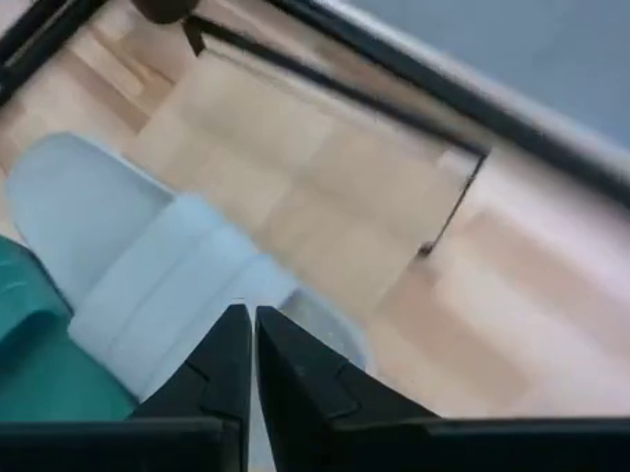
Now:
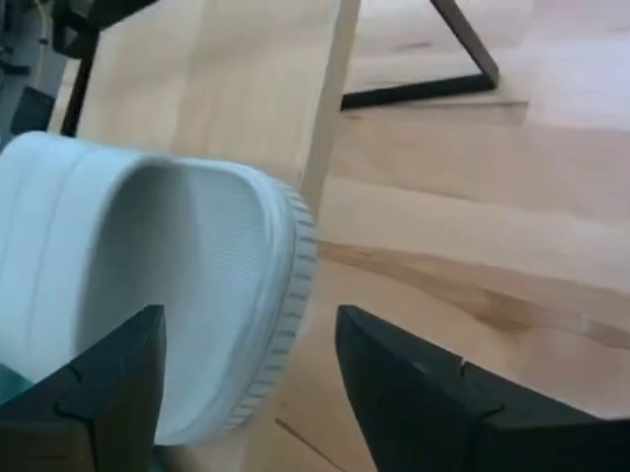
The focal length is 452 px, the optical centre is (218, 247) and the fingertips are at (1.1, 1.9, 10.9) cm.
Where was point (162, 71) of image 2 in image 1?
[266, 159]
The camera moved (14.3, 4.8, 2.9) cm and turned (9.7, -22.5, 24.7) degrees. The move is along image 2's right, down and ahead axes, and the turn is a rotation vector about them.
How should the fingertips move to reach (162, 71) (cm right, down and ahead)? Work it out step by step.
In image 1: (266, 159)
Lens distortion: small
With the camera's turn undone = (266, 159) rotated by (-9.7, 22.5, -24.7) degrees = (424, 177)
Shift in x = 424 - 162 = 262 px
Pixels from centre = 424 - 218 = 206 px
Depth = (focal length × move right - pixels from centre × move ahead) / shift = (452 × 14.3 - 206 × 2.9) / 262 = (6463.6 - 597.4) / 262 = 5866.2 / 262 = 22.4 cm
Right of the camera = (x - centre x) × depth / focal length = (162 - 218) × 22.4 / 452 = -2.8 cm
Down from the camera = (y - centre y) × depth / focal length = (71 - 247) × 22.4 / 452 = -8.7 cm
From the fingertips = (right, down, depth) - fingertips = (-2.8, -8.7, 22.4) - (1.1, 1.9, 10.9) = (-3.9, -10.6, 11.5) cm
Is that point where the fingertips would close? no
